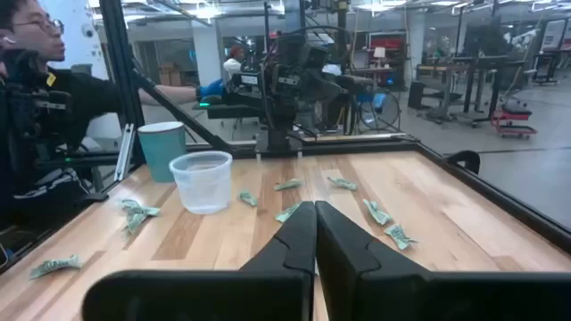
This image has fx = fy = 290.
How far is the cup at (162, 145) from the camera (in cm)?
62.4
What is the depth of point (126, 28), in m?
0.67
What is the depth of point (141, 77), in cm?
69.8
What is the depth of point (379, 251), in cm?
6.7
